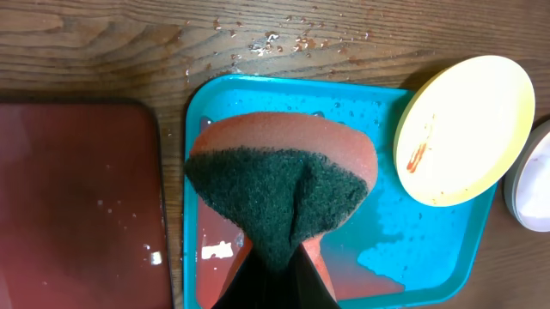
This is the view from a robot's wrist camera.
The spot at pixel x=376, y=293: less than 20 cm from camera? no
How far away from the viewer does the spot at pixel x=535, y=122 sit? 39.6 cm
Which one is more distant from the lens: the spot at pixel x=423, y=54 or the spot at pixel x=113, y=135? the spot at pixel x=423, y=54
